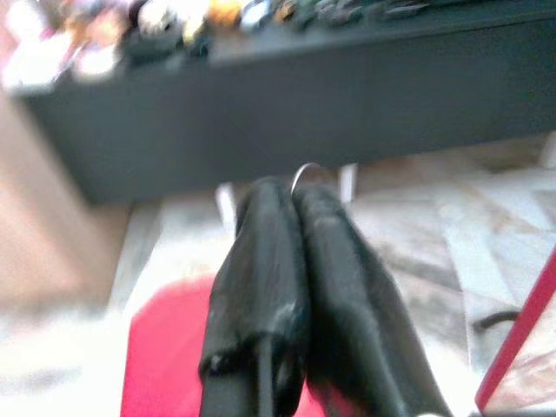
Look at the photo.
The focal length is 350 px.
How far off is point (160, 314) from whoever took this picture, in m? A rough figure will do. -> ~0.41 meters
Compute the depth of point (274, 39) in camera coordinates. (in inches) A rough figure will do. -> ~33 inches
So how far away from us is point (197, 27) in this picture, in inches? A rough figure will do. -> ~31 inches
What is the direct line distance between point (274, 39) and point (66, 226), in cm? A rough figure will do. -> ~68 centimeters
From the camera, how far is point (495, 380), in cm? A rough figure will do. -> ~42 centimeters
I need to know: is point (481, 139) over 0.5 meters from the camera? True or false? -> true
